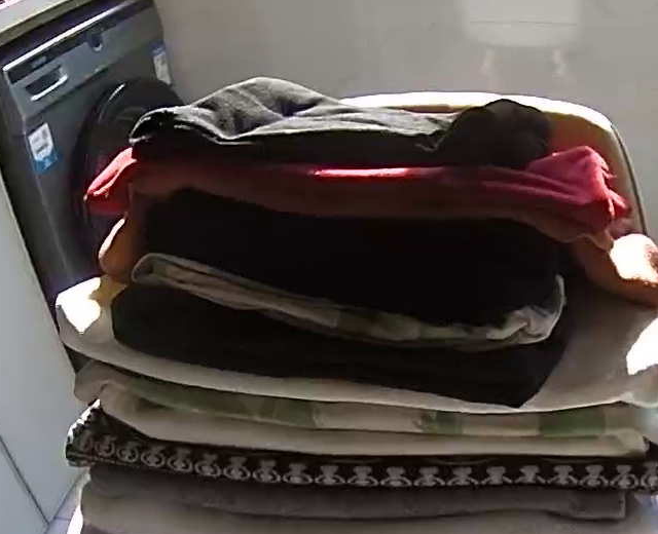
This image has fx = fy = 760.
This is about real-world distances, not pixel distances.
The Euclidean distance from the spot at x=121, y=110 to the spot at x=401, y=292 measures 1189 mm.
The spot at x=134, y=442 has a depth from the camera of 561 mm.
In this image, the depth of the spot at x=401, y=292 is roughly 511 mm.
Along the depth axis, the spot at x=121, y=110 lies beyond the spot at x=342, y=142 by 1004 mm.
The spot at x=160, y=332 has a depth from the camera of 546 mm.
